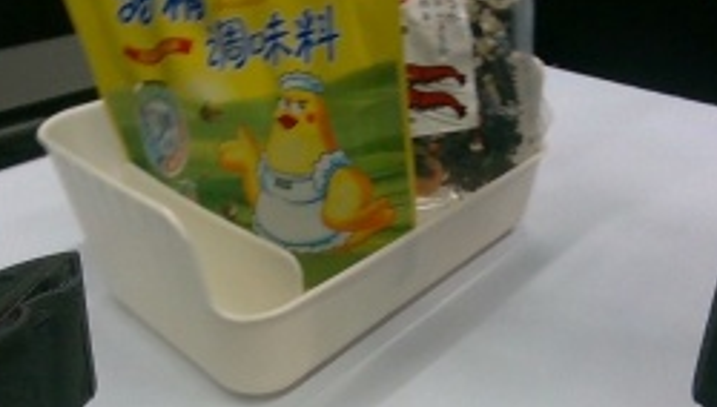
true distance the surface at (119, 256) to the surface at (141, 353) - 4.7 cm.
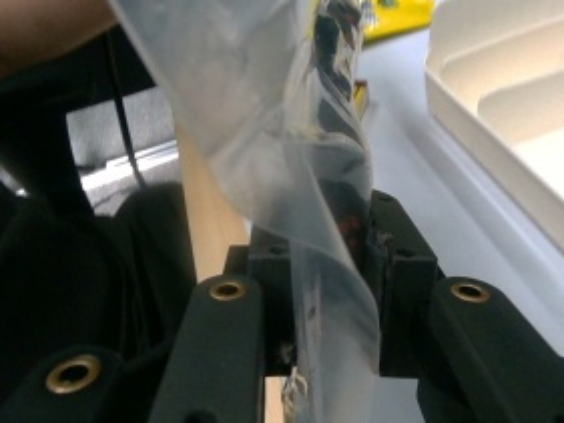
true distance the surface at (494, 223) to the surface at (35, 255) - 33.5 cm.
